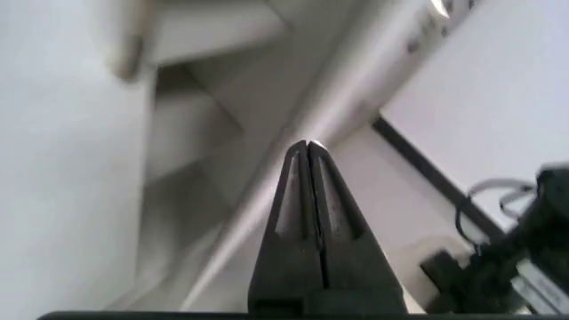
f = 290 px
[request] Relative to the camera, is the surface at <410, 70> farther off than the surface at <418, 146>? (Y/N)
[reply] N
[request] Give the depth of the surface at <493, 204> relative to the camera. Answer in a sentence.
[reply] The camera is 107.0cm from the surface at <493, 204>.
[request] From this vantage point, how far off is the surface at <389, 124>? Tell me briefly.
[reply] Estimated at 118.3cm.
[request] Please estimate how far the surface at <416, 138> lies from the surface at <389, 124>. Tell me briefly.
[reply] Close to 11.6cm.
